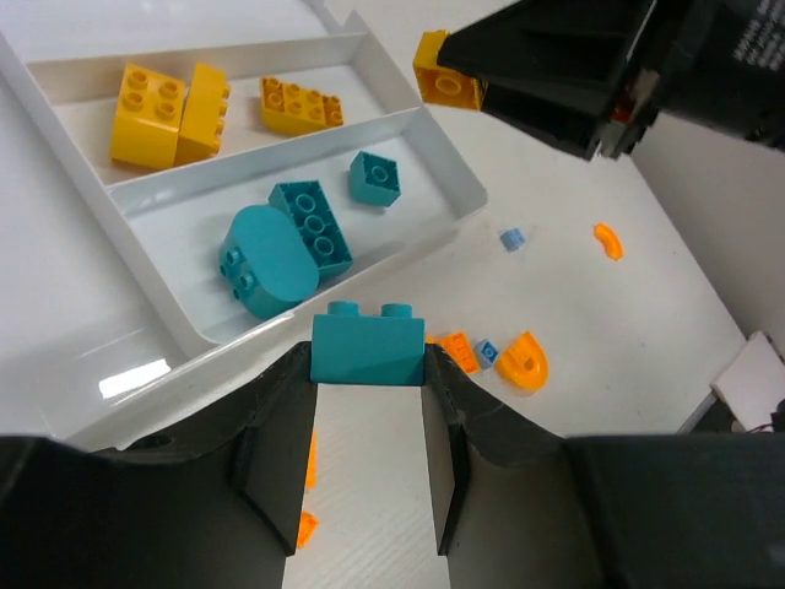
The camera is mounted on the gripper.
Question: So how long's the tiny blue lego at 358,349?
[a] 1.2 inches
[b] 0.6 inches
Answer: [a]

Question: Quick check: width of the teal lego at 268,266?
[a] 1.8 inches
[b] 3.5 inches
Answer: [a]

Question: What's the grasp width for the tiny blue lego at 358,349?
Answer: 0.8 inches.

Question: What distance is there between the teal lego at 268,266 and the yellow brick at 149,113?
[a] 4.1 inches
[b] 2.1 inches
Answer: [a]

Question: Find the depth of the yellow brick at 149,113.
[a] 10.2 inches
[b] 7.3 inches
[c] 14.3 inches
[d] 5.2 inches
Answer: [a]

